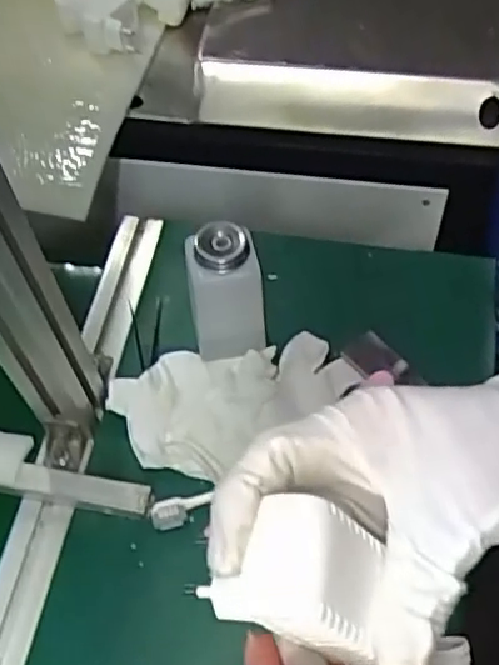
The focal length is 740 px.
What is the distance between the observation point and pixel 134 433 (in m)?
0.560

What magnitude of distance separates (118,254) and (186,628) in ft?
1.057

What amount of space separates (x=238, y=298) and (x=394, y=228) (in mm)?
284

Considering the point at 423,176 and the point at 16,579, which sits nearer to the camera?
the point at 16,579

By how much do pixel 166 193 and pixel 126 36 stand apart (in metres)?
0.159

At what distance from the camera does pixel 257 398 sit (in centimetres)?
58.3

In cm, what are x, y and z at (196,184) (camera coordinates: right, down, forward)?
(-5.5, -15.4, 76.0)

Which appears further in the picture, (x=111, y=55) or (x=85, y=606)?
(x=111, y=55)

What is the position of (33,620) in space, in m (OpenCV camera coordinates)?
(-0.148, 0.196, 0.514)

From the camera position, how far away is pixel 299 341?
603mm

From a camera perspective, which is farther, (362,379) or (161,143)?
(161,143)

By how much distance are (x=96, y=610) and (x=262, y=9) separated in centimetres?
57.3

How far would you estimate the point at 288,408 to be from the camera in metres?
0.584

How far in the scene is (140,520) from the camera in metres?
0.538

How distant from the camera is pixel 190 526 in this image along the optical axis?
54.1 centimetres

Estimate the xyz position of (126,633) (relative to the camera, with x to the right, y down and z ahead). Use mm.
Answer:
(-83, 203, 512)

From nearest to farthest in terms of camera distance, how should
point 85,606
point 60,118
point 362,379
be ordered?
point 85,606 → point 362,379 → point 60,118

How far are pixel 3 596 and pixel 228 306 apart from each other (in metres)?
0.262

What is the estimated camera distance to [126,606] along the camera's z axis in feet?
1.707

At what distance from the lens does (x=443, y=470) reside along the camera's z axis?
0.824 ft

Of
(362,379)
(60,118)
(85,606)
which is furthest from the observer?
(60,118)

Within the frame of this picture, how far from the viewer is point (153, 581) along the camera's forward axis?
1.733 ft

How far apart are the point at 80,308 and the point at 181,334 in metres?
0.196
